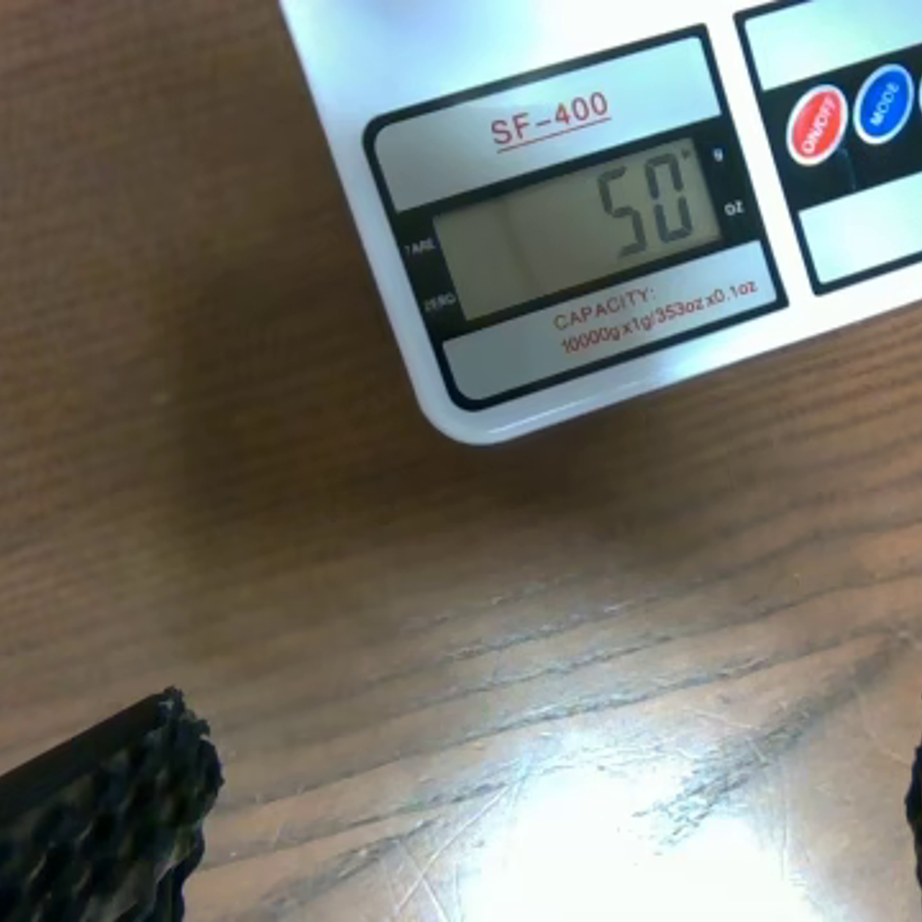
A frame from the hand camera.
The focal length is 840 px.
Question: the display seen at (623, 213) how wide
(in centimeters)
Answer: Around 1.9 centimeters.

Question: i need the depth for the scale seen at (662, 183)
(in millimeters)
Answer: Around 155 millimeters.

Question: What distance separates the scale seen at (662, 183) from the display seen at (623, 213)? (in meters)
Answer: Around 0.009 meters.

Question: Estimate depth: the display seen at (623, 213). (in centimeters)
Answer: Around 15.4 centimeters.

